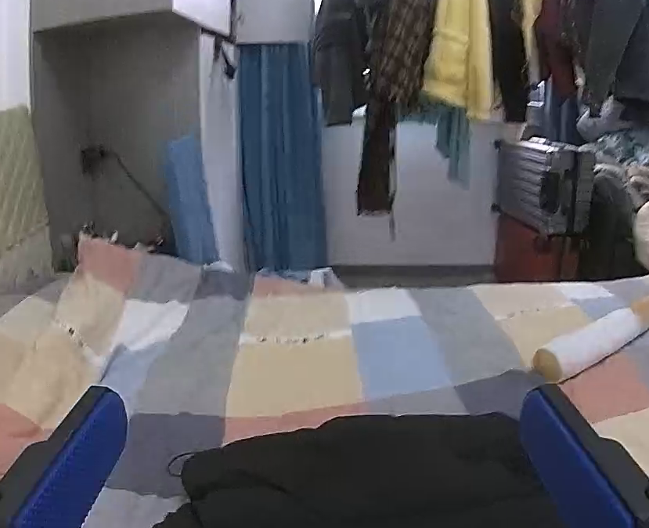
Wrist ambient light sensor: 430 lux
1. If I'm looking through this camera, how far away is point (x=174, y=99)? A rough figure will do. Say it as you would aloud.
one hundred fifty-six centimetres
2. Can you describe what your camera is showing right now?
I see a bedroom with a bed, dark fabric lying on it between my blue gripper fingers, and clothes hanging near some luggage in the background.
3. Camera distance of the checked bedspread at pixel (x=301, y=367)? A rough figure will do. Say it as you would aloud.
ninety centimetres
4. the depth at the white roll at pixel (x=599, y=348)? A rough figure will do. Say it as you would aloud.
eighty-two centimetres
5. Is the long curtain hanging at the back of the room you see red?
No, it's blue.
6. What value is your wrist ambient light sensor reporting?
430 lux
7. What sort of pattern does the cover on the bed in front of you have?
Large multicoloured checks
